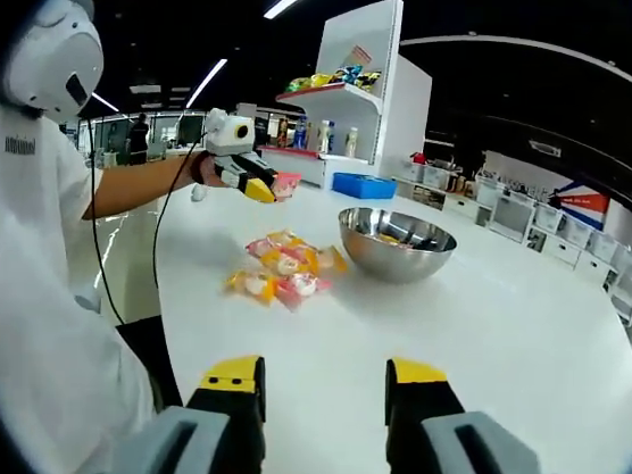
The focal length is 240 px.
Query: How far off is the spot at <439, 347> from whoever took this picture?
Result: Looks like 24.0 cm.
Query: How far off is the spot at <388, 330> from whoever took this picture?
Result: Looks like 26.9 cm.
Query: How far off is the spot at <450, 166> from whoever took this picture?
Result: Looks like 238.1 cm.
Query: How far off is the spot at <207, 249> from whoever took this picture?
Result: Looks like 41.0 cm.
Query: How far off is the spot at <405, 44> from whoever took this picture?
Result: Looks like 245.6 cm.
